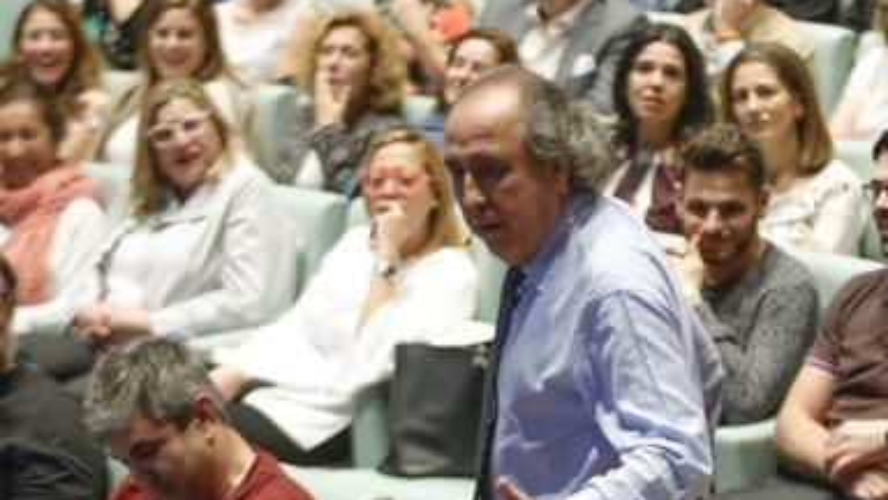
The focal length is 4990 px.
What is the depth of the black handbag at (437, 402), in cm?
791.8
